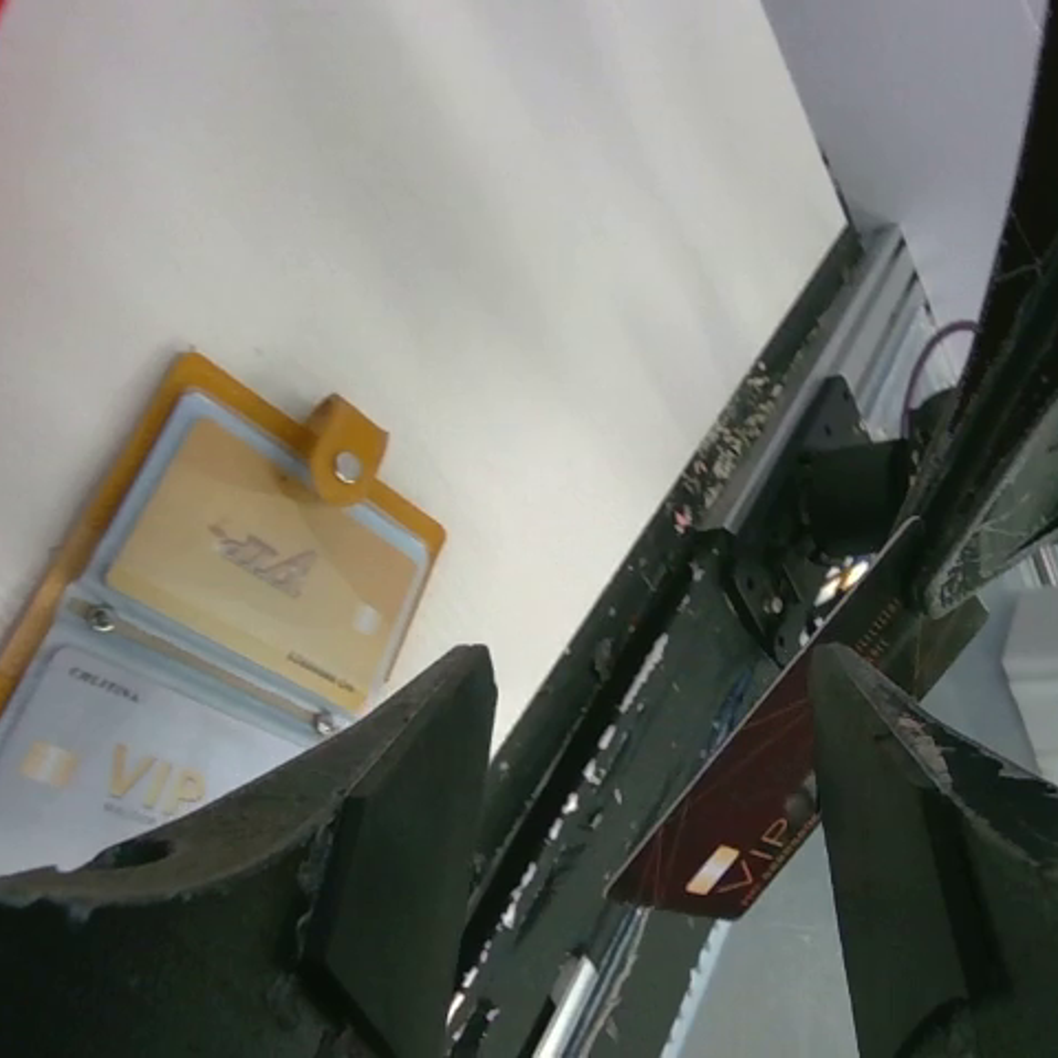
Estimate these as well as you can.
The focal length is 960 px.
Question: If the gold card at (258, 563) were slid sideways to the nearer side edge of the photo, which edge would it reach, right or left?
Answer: left

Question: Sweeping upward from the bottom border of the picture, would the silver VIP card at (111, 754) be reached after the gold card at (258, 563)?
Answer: no

